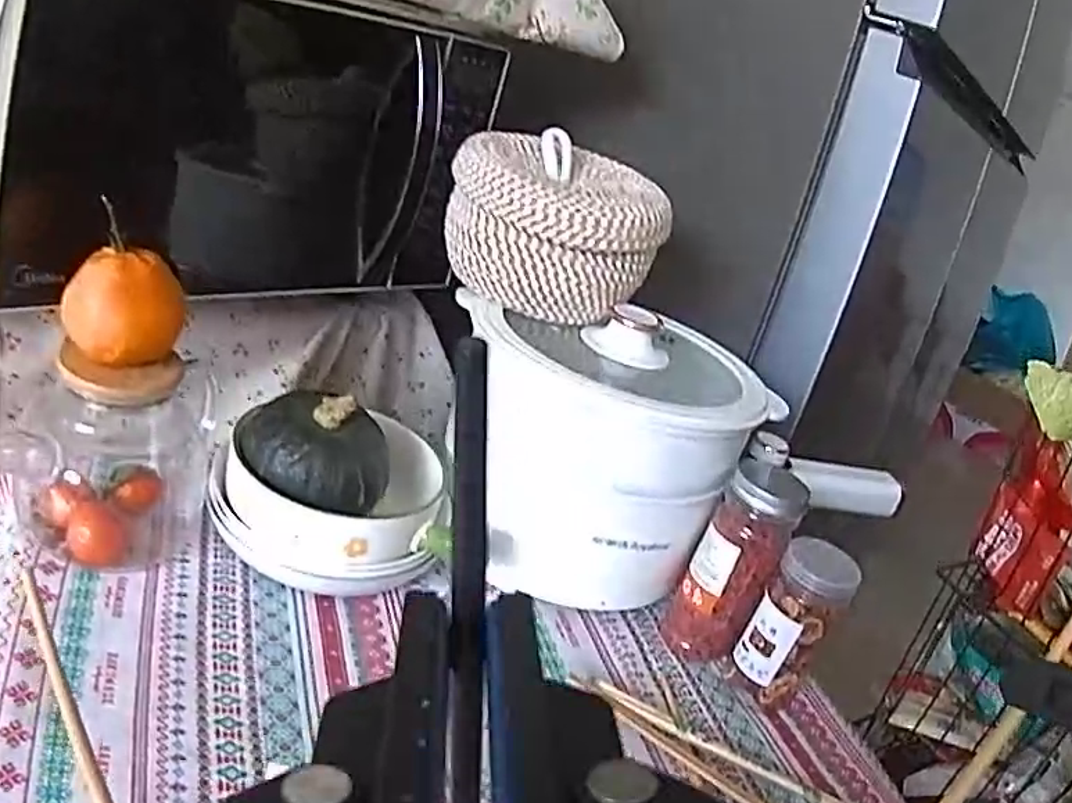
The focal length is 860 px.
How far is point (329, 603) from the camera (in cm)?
55.4
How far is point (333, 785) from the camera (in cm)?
7.8
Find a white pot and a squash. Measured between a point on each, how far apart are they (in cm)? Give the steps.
White pot: at (621, 429), depth: about 54.0 cm
Squash: at (305, 441), depth: about 54.0 cm
Difference in the image plane: about 20.2 cm
Depth difference = 54.0 - 54.0 = 0.0 cm
Total distance = sqrt(difference in the image plane^2 + depth difference^2) = sqrt(20.2^2 + 0.0^2) = 20.2 cm
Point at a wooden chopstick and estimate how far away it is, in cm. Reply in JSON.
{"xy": [676, 730], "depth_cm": 51.6}
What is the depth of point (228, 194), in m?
0.63
